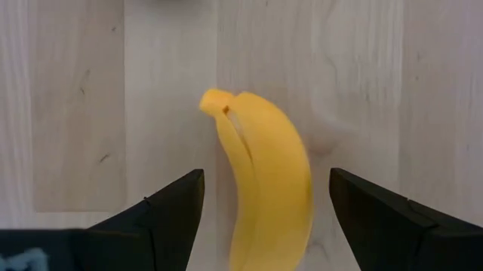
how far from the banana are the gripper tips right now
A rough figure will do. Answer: 1 inch
